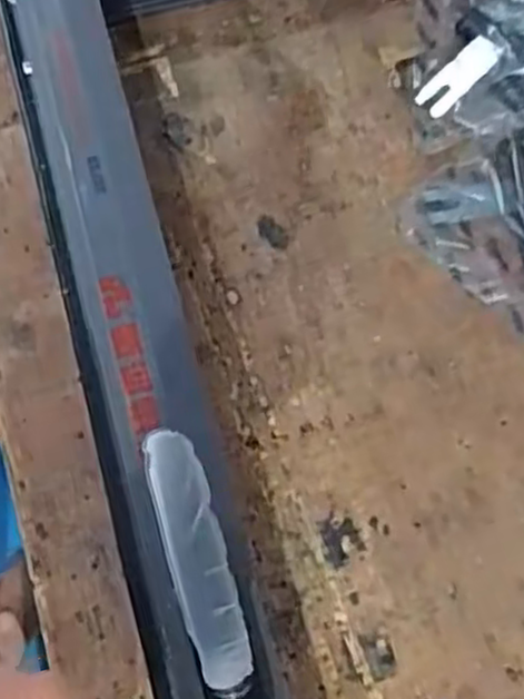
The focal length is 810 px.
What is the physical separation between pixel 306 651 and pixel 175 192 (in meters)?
0.299

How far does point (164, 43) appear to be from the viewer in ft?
1.887

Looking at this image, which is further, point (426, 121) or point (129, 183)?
point (426, 121)

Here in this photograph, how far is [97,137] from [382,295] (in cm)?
20.1

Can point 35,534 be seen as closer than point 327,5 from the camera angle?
Yes

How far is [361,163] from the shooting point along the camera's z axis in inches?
21.57

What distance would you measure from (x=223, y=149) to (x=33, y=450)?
0.775 feet

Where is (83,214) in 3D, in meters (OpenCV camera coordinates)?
(-0.102, -0.078, 0.467)

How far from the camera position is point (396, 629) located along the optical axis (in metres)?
0.464

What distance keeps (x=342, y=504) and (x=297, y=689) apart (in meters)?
0.107

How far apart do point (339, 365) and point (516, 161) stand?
17.4 cm

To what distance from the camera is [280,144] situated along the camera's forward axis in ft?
1.816

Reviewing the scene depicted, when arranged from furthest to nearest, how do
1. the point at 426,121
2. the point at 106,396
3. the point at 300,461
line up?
the point at 426,121 > the point at 300,461 > the point at 106,396

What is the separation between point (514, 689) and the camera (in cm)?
45.6

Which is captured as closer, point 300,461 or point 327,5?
point 300,461

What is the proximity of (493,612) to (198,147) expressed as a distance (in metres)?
0.349

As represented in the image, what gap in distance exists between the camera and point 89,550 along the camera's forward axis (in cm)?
47.2

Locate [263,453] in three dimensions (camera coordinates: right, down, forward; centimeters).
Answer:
(0.1, 6.3, 49.3)

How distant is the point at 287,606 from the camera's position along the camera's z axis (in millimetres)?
465

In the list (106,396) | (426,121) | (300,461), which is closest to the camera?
(106,396)

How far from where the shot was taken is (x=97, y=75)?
477 mm

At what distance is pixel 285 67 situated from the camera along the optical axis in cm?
56.6

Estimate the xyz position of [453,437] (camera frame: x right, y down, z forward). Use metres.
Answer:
(0.116, 0.054, 0.497)
